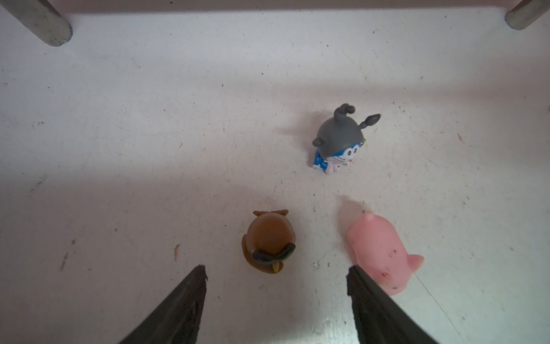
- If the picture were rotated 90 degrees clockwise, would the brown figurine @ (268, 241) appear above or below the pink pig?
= above
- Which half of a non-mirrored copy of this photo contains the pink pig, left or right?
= right
